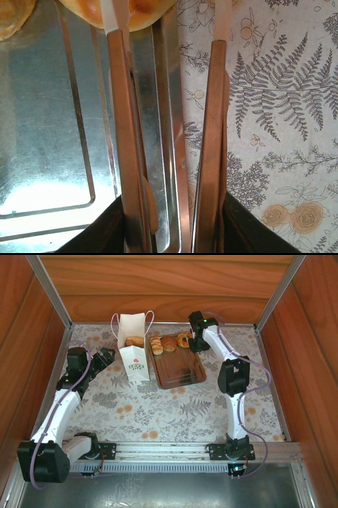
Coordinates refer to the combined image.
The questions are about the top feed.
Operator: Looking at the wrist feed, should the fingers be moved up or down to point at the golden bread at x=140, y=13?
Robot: Move the hand up.
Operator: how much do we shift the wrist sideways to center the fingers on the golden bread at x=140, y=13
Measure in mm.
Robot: It's 23 mm to the left.
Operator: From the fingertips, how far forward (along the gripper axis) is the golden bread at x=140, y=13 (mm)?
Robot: 93 mm in the pointing direction.
